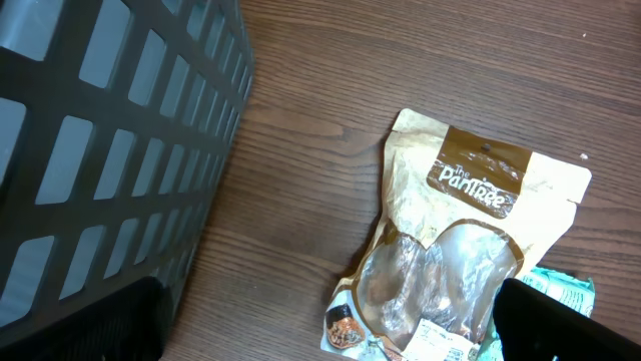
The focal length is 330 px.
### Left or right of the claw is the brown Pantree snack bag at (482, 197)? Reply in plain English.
The lateral correction needed for the brown Pantree snack bag is to the right.

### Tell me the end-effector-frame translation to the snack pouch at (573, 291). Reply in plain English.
Measured from the fingertips in the gripper frame, the snack pouch at (573, 291) lies 20.6 centimeters right, 12.4 centimeters down and 12.6 centimeters forward.

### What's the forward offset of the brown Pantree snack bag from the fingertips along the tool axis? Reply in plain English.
The axial distance from the jaws to the brown Pantree snack bag is 15.9 centimeters.

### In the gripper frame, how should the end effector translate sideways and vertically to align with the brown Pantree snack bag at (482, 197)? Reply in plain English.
To line the gripper up with the brown Pantree snack bag at (482, 197) in its own frame, it should move 13.0 centimeters right and 5.4 centimeters down.

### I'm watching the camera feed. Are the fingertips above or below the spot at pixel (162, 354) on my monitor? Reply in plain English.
In the shot, the fingertips are above the spot at pixel (162, 354).

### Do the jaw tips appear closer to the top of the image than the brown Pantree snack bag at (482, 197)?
No.

